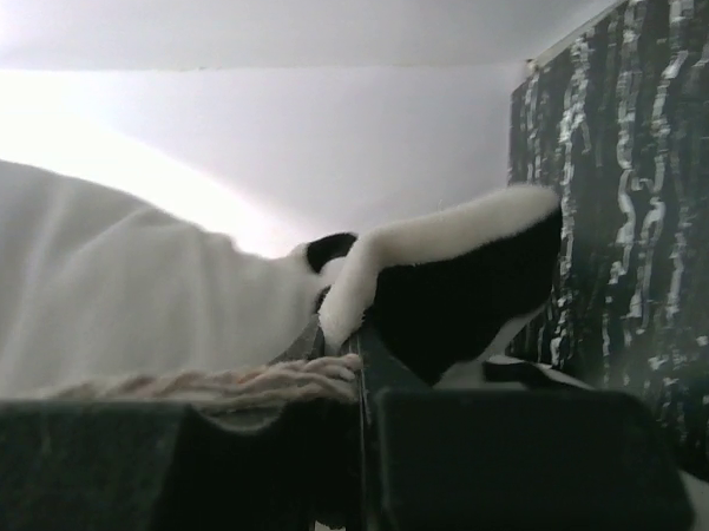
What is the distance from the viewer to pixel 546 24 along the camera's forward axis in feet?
1.715

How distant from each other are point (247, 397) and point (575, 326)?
0.477 metres

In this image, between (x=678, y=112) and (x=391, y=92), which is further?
(x=391, y=92)

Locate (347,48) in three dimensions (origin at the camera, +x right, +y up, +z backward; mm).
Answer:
(-10, 307, -658)

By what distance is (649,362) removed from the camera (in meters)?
0.345

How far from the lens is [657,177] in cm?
33.8

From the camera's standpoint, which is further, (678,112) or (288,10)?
(288,10)

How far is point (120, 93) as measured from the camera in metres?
0.783

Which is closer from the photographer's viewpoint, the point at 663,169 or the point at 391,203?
the point at 663,169

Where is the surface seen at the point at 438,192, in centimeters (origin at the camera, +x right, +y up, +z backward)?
(14.3, 12.3, -78.7)

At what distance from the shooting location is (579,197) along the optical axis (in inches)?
18.86

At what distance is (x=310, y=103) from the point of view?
0.768 meters

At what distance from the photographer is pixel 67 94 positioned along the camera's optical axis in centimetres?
78.8

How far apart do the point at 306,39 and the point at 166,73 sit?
0.291 meters

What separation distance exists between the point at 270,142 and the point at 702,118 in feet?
2.054

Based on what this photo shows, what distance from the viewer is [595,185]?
1.449ft

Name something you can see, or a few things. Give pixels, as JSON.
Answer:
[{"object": "pillowcase", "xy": [457, 288]}, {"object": "pillow", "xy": [103, 288]}]

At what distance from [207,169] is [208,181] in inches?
0.79
